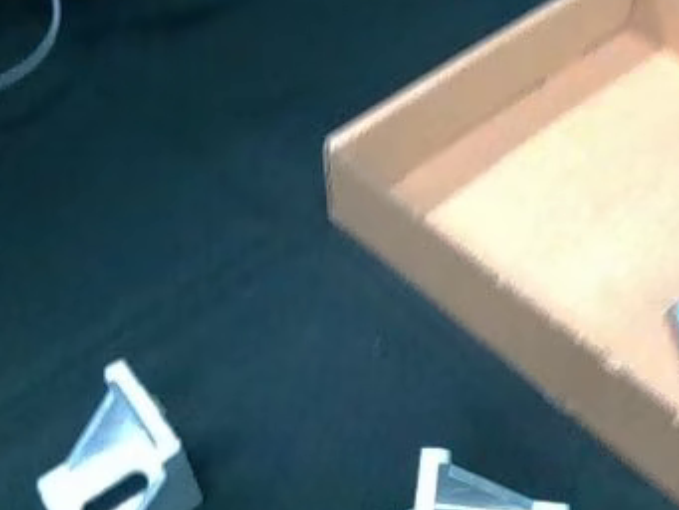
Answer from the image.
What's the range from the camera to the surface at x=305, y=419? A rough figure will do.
26 cm
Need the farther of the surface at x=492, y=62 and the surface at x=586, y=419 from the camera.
the surface at x=492, y=62
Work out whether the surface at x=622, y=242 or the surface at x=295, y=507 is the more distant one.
the surface at x=622, y=242
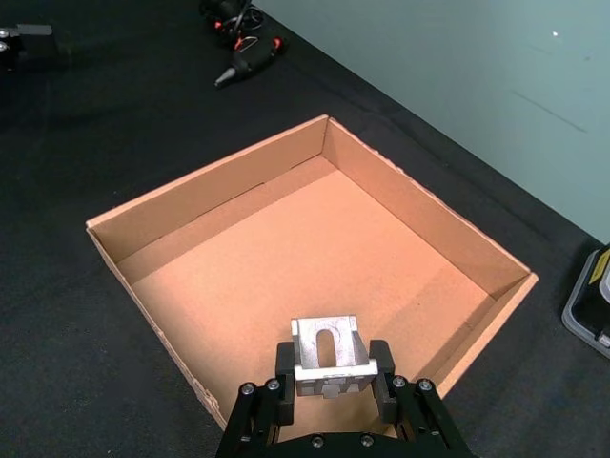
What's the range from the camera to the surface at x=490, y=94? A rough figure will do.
61 cm
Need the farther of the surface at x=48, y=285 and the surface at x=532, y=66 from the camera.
the surface at x=532, y=66
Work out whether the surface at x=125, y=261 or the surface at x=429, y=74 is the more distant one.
the surface at x=429, y=74
